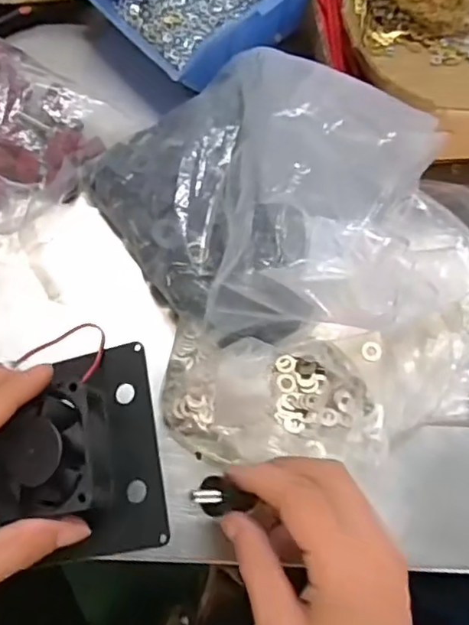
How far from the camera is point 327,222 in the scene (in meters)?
0.23

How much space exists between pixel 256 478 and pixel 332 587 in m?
0.06

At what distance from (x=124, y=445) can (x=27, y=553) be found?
0.07m

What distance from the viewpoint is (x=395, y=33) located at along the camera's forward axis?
1.488 ft

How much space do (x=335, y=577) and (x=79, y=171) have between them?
0.915 ft

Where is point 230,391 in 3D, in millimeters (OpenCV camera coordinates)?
(-3, 40, 302)

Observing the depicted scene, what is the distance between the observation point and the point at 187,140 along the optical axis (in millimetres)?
360

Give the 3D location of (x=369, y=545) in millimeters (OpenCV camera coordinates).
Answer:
(57, 102, 272)

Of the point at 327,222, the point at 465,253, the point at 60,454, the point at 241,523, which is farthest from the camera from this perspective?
the point at 465,253

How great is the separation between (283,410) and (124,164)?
0.586 ft

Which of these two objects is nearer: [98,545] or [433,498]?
[98,545]

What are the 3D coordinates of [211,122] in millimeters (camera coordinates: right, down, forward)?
(-16, -114, 366)

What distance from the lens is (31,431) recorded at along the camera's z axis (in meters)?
0.28

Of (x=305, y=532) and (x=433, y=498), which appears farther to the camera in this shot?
(x=433, y=498)

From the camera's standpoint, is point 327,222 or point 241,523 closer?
point 327,222

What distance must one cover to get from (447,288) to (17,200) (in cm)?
26.0

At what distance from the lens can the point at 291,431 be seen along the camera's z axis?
1.153ft

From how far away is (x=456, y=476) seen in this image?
1.220ft

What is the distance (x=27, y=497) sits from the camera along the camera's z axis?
0.27 meters

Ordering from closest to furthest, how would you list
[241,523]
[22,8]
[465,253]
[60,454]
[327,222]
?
[327,222] → [60,454] → [241,523] → [465,253] → [22,8]

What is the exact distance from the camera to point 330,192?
260mm

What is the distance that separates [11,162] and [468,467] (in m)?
0.34

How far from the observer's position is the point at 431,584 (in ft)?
2.01
